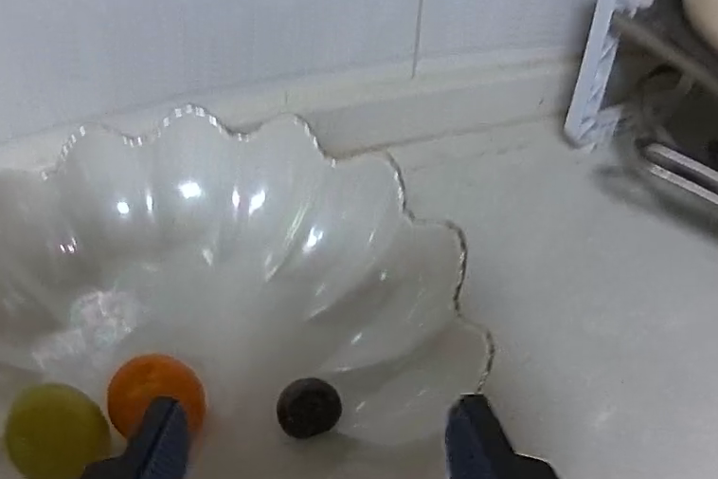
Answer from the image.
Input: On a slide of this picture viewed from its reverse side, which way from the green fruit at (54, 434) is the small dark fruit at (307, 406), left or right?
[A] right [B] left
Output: [B] left
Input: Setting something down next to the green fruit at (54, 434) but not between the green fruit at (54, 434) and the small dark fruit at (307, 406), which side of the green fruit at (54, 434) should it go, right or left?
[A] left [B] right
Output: [A] left
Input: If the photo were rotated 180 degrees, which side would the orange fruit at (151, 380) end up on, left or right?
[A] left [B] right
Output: [B] right
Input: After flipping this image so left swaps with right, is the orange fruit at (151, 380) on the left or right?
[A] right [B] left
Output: [A] right
